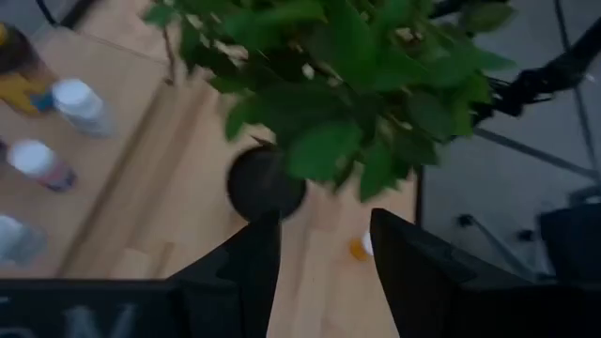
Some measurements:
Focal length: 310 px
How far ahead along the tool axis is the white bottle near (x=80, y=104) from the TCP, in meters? 0.300 meters
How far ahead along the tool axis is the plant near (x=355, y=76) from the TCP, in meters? 0.063 meters
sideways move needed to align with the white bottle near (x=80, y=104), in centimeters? left 30.0 centimeters
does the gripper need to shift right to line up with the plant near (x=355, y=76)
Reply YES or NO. YES
